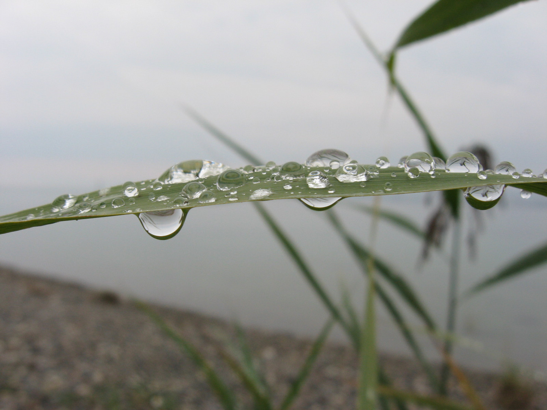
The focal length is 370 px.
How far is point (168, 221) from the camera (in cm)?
3.5
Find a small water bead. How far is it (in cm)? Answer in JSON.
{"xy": [163, 222], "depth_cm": 3.5}
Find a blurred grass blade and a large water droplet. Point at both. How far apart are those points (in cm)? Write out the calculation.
Blurred grass blade: pixel (303, 268), depth ≈ 7.6 cm
Large water droplet: pixel (191, 171), depth ≈ 4.3 cm
Offset in the image plane ≈ 2.3 cm
Depth offset = 7.6 - 4.3 = 3.3 cm
Total distance = √(offset in the image plane² + depth offset²) = √(2.3² + 3.3²) = 4.0 cm
